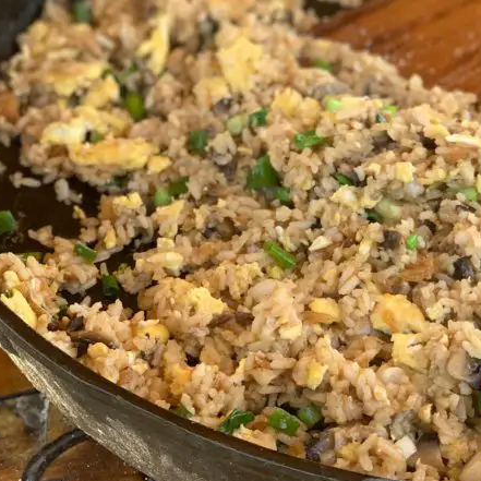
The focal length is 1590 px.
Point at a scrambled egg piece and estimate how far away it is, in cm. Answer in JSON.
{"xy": [113, 154], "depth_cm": 64.8}
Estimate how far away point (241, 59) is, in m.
0.675
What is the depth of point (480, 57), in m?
0.690
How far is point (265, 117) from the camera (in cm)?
64.8
